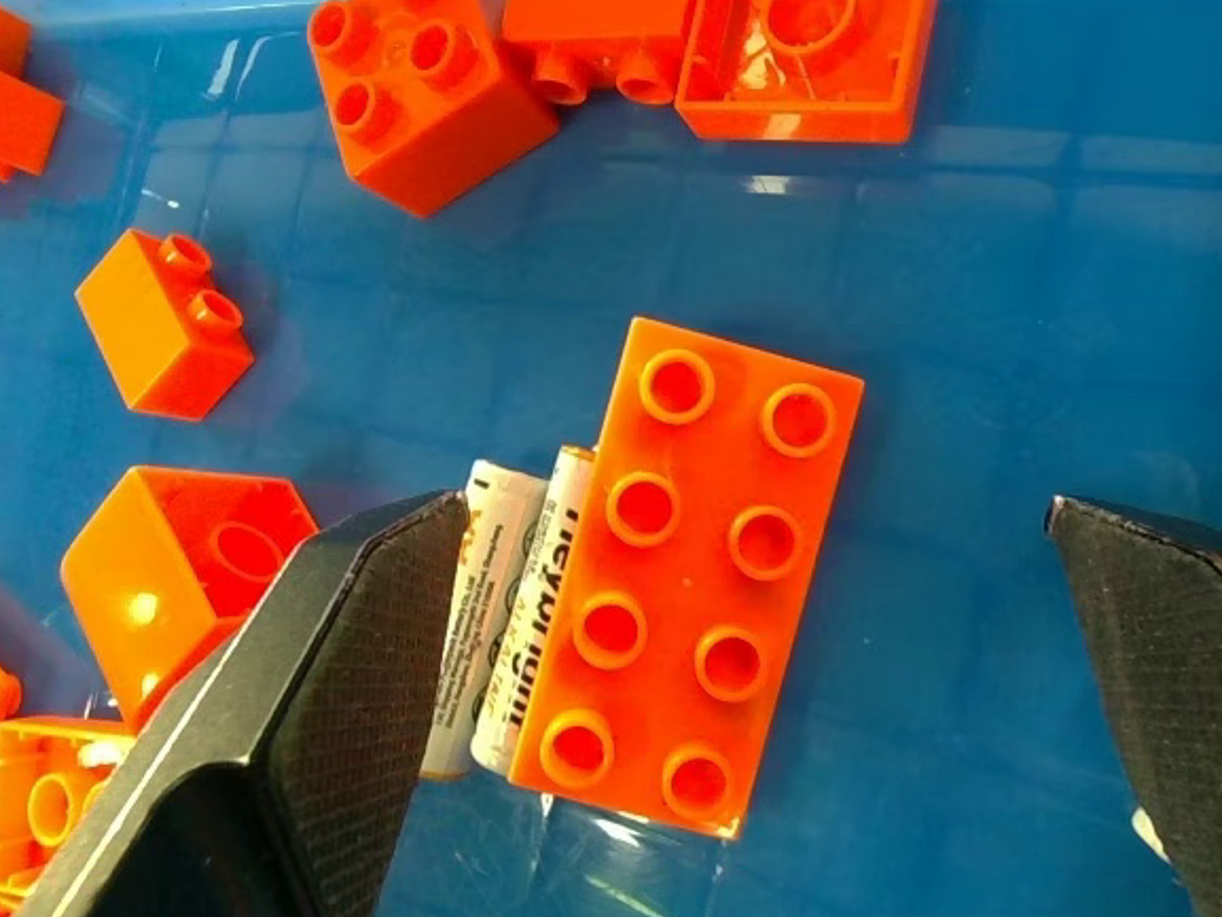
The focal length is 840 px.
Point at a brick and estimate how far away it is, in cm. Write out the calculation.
Pixel: (691, 570)
Edges: (619, 812), (750, 347)
Span in the image = √((750 - 619)² + (812 - 347)²) = 483 px
True span ≈ 6.1 cm
Distance from the camera = focal length · true span / span in the image = 840 · 6.1 / 483 = 10.6 cm
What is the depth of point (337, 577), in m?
0.074
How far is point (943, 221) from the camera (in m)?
0.115
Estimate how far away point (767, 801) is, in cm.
11.4
